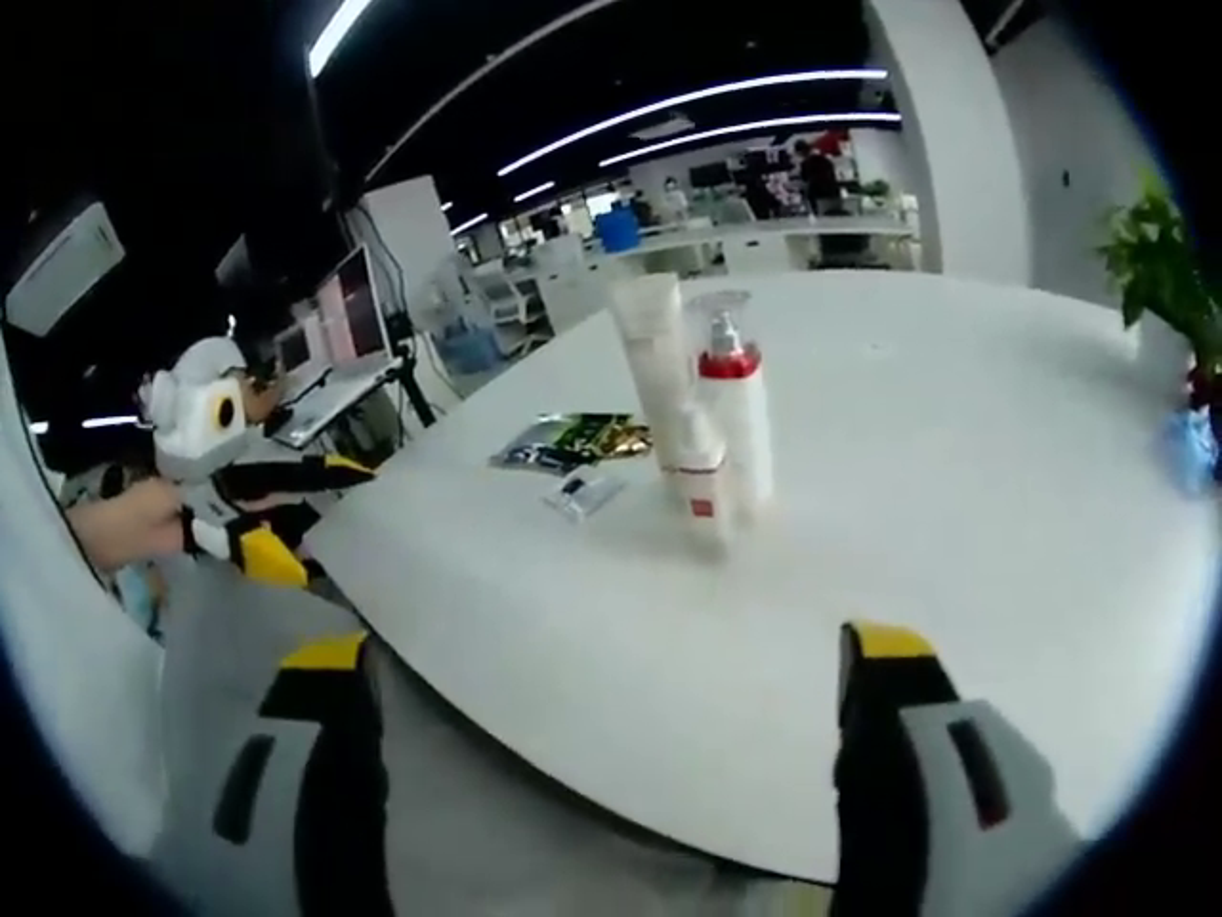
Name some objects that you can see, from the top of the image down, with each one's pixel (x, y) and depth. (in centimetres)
1. computer monitor: [753, 161], 351.1 cm
2. computer monitor: [716, 174], 397.5 cm
3. green potted plant: [879, 191], 321.2 cm
4. office chair: [734, 211], 292.7 cm
5. office chair: [493, 291], 338.9 cm
6. computer monitor: [348, 306], 66.2 cm
7. white squeeze tube: [648, 310], 25.0 cm
8. computer monitor: [293, 346], 126.8 cm
9. white bottle with red collar: [732, 384], 23.8 cm

